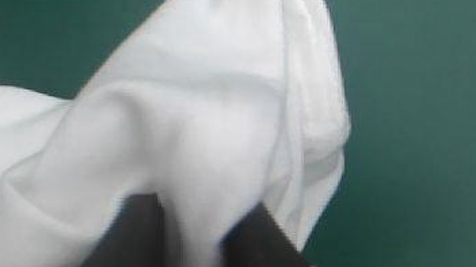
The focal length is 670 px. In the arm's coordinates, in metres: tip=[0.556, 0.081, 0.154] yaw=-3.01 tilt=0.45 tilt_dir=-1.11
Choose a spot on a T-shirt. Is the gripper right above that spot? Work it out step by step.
T-shirt: pixel (201, 114)
Going straight down, the gripper lands at: (193, 243)
Error right in the picture ≈ 0.003 m
Error up in the picture ≈ 0.024 m
Picture right, in the arm's axes = (cos(yaw), sin(yaw)) = (cos(-3.01), sin(-3.01)) = (-0.991, -0.131)
Picture up, in the arm's axes = (-sin(yaw), cos(yaw)) = (0.131, -0.991)
Move = error right × picture right + error up × picture up = 0.003 × (-0.991, -0.131) + 0.024 × (0.131, -0.991) = (0.000, -0.024) m
New position = tip + move = (0.556, 0.081) + (0.000, -0.024) = (0.556, 0.057) m
Distance to move = √(0.000² + (-0.024)²) = 0.024 m
Lined up (within 0.02 m)? 0.024 ≥ 0.02, so no
